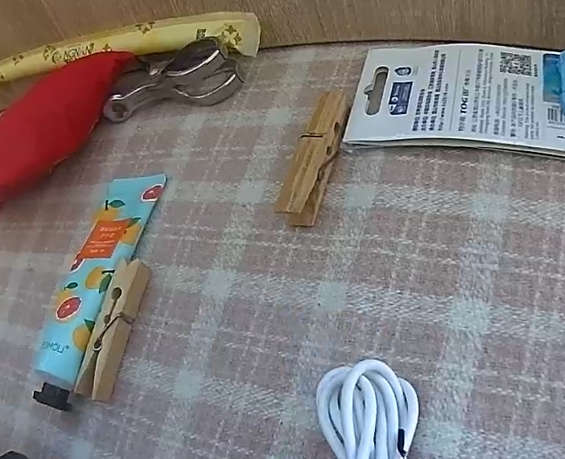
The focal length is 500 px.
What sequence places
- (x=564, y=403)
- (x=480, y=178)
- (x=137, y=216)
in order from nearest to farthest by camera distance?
(x=564, y=403), (x=480, y=178), (x=137, y=216)

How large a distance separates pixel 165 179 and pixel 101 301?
0.066 meters

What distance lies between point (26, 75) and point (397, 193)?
0.320 m

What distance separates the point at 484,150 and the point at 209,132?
0.434ft

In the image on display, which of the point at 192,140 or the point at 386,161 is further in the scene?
the point at 192,140

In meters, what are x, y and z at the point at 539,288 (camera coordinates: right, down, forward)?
(0.084, 0.017, 0.147)

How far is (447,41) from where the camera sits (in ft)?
0.770

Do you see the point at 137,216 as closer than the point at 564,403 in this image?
No

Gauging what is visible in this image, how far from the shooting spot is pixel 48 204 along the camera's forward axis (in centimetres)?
27.7

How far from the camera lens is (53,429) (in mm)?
196

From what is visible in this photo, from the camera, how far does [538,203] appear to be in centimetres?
16.4

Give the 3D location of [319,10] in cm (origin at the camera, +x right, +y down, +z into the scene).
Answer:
(1.4, -11.8, 24.6)

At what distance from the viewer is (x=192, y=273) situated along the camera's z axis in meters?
0.202

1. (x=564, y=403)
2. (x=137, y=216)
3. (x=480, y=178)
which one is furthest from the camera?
(x=137, y=216)

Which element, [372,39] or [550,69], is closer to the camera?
[550,69]

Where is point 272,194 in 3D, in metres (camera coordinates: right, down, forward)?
(-0.004, -0.015, 0.208)

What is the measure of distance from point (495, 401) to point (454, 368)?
17 millimetres

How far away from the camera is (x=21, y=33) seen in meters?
0.325

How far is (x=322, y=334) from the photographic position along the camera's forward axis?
6.58 inches

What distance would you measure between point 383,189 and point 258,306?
0.215 ft

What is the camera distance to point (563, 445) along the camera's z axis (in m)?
0.118

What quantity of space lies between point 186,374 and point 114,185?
0.400 feet

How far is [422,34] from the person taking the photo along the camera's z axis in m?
0.235
